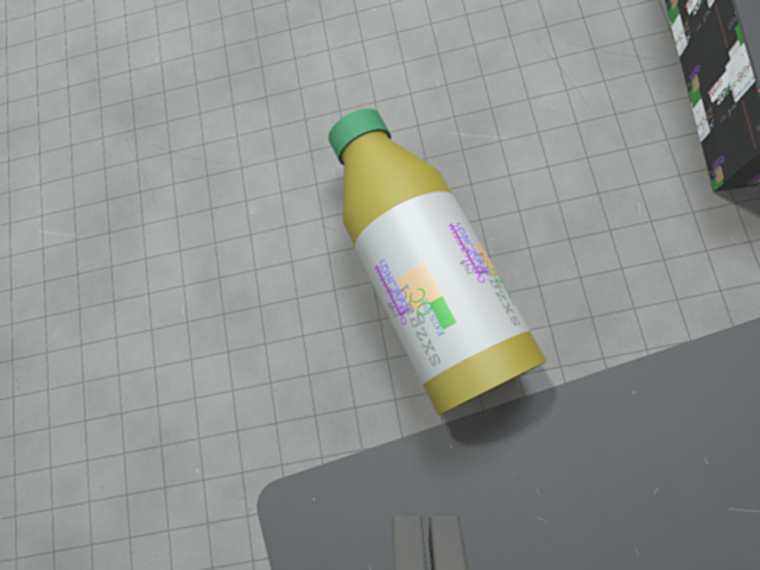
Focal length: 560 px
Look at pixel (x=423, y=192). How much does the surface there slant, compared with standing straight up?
63°.
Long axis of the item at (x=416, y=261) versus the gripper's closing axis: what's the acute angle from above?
64°.
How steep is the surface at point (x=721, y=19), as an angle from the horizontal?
90°.
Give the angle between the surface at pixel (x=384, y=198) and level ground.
11°.
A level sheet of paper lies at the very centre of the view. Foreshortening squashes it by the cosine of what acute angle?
15°.
